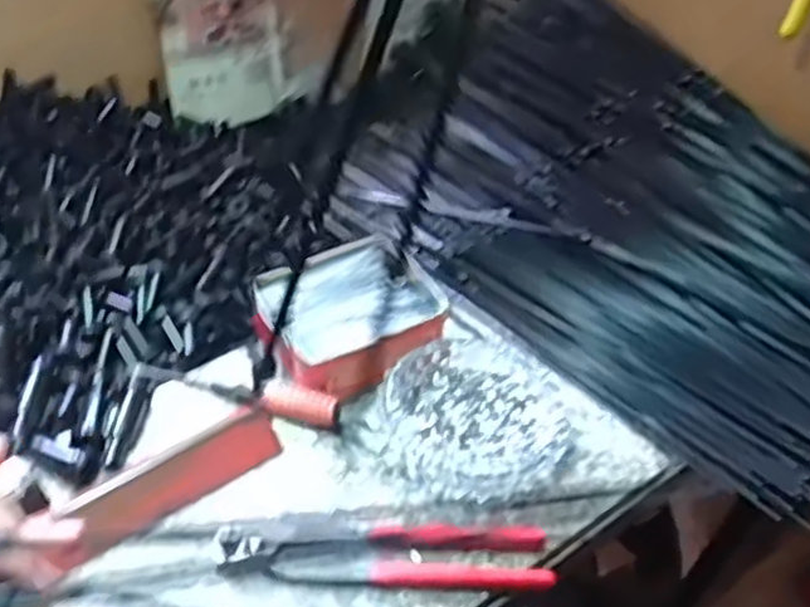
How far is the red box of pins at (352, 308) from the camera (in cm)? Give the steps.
Opposite edges: (282, 375), (430, 278)
Real span parallel to the image plane: about 13.0 cm
Apparent span = sqrt((430 - 282)^2 + (375 - 278)^2) = 177 px
Focal length: about 820 px
Distance = focal length * real span / apparent span = 820 * 13.0 / 177 = 60.2 cm
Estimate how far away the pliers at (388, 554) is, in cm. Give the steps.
Opposite edges: (220, 556), (553, 571)
Real span parallel to the image plane: about 19.9 cm
Apparent span = sqrt((553 - 220)^2 + (571 - 556)^2) = 333 px
Distance = focal length * real span / apparent span = 820 * 19.9 / 333 = 49.0 cm
